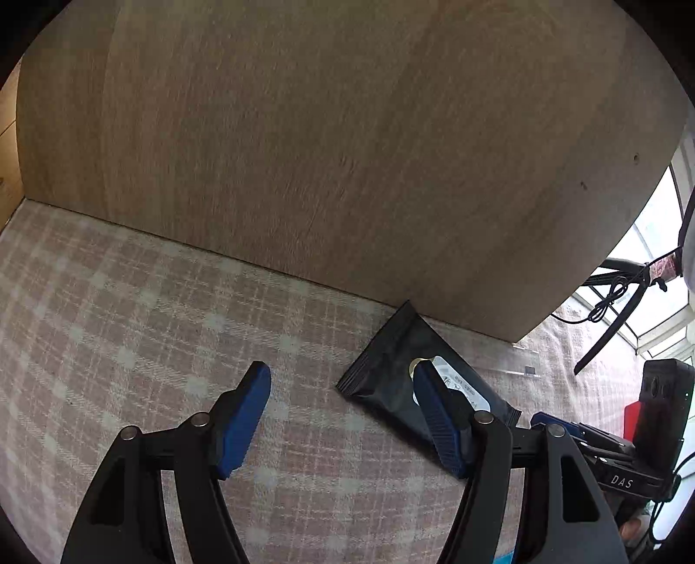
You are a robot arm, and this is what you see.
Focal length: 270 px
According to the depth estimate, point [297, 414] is 13.2 centimeters from the camera.
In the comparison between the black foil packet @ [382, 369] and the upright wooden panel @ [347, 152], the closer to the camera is the upright wooden panel.
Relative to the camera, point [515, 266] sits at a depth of 15.7 centimeters.
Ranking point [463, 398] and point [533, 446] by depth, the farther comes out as point [463, 398].
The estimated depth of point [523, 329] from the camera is 20.7 centimeters.
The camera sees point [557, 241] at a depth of 13.7 centimeters.
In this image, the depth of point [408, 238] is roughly 15.0 centimeters.
